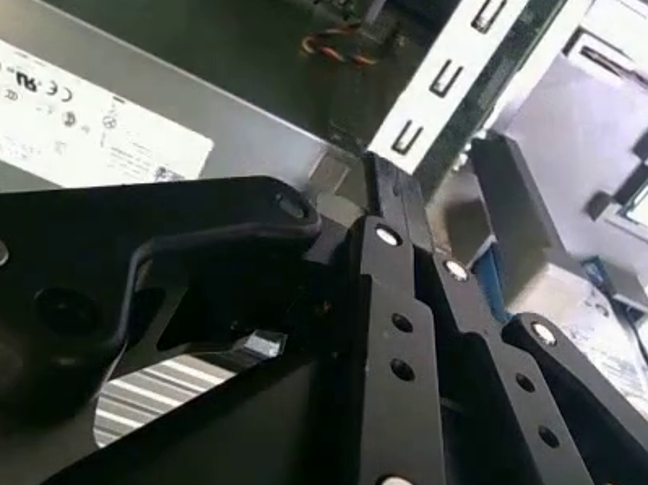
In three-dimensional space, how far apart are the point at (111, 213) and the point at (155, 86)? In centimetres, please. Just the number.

13.0

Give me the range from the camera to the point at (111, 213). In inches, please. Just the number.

3.5

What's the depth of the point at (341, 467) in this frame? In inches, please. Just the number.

2.6

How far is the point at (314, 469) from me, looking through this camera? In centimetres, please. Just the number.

7.3

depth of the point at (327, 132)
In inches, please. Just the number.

8.7

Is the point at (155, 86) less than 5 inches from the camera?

nope

